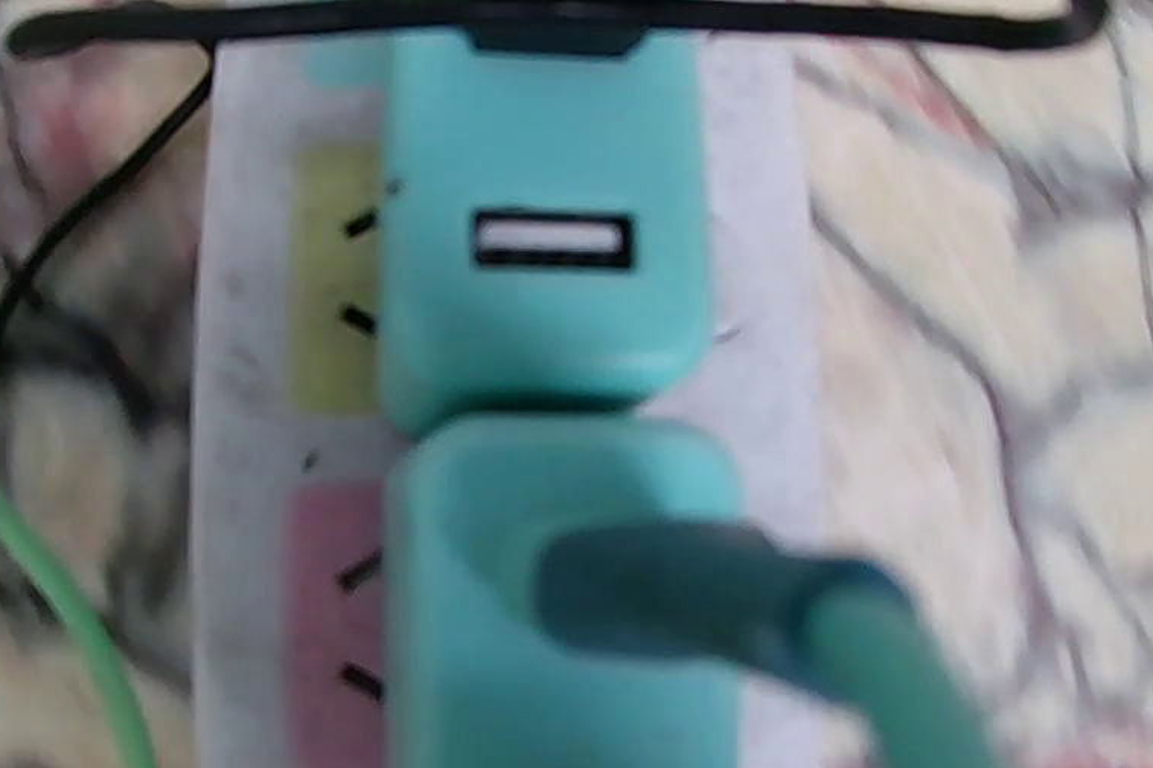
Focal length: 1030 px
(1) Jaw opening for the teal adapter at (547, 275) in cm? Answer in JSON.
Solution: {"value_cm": 2.5}
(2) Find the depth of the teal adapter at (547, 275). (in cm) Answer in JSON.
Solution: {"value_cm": 7.3}
